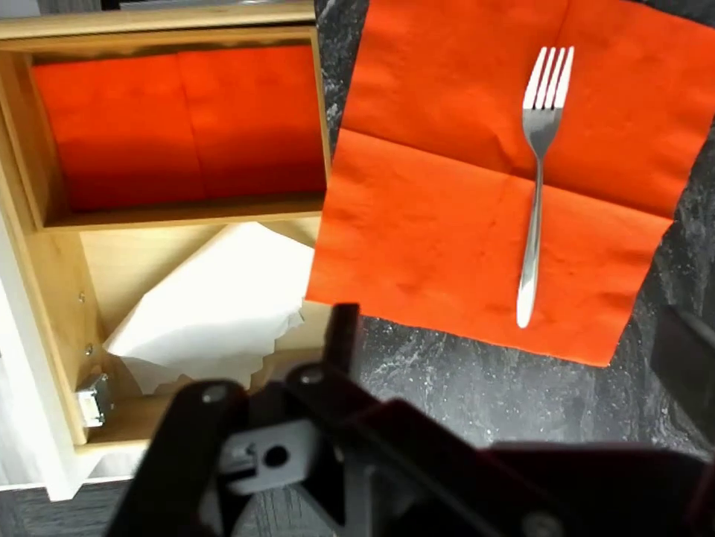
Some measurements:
depth of the orange-red mat @ <420, 232>
I need it in mm. Reply in plain English. -> 384 mm or so.
depth of pixel <687, 133>
I need it in mm. Reply in plain English. -> 351 mm or so.
depth of pixel <69, 392>
I need it in mm. Reply in plain English. -> 530 mm or so.
depth of pixel <363, 217>
I need it in mm. Reply in plain English. -> 383 mm or so.
depth of pixel <496, 143>
I need it in mm. Reply in plain English. -> 360 mm or so.
